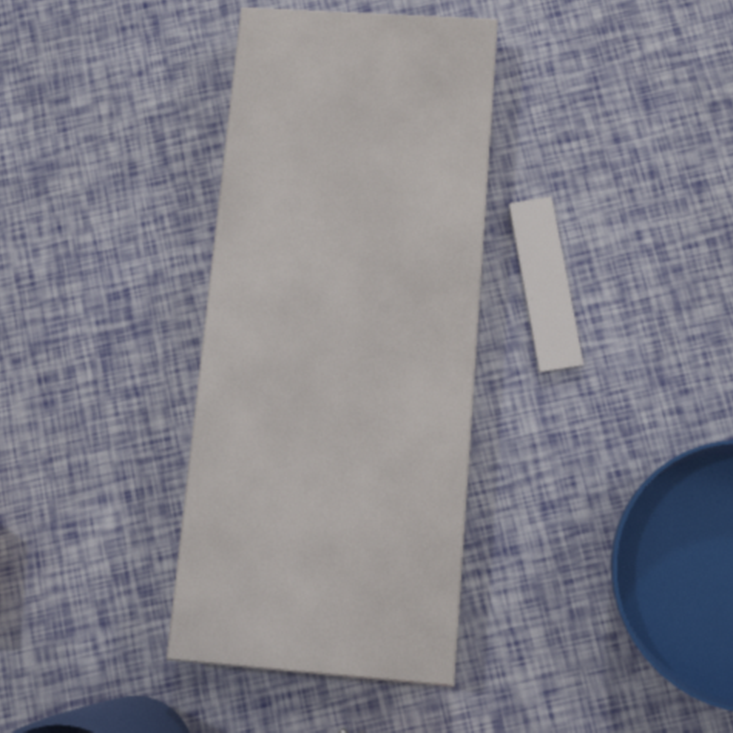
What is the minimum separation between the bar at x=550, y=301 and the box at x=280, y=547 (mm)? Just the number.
10
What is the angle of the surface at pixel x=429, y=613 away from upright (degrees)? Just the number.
90
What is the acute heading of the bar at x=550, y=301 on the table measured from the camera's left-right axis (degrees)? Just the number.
82
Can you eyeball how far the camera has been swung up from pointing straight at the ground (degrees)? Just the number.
10
